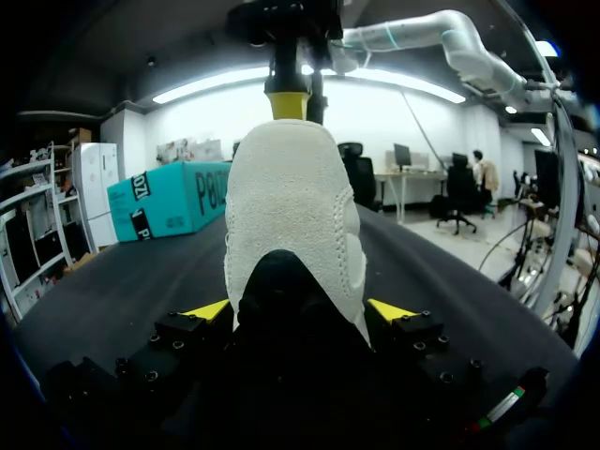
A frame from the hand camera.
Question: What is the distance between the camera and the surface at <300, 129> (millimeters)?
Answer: The surface at <300, 129> sits about 85 mm away.

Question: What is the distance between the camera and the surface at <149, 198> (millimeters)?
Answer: The surface at <149, 198> sits about 345 mm away.

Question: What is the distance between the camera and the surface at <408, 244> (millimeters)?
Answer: The surface at <408, 244> sits about 239 mm away.

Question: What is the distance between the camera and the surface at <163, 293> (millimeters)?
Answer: The surface at <163, 293> sits about 166 mm away.

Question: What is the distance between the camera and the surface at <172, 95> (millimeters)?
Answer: The surface at <172, 95> sits about 2117 mm away.

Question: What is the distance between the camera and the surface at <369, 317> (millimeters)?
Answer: The surface at <369, 317> sits about 100 mm away.

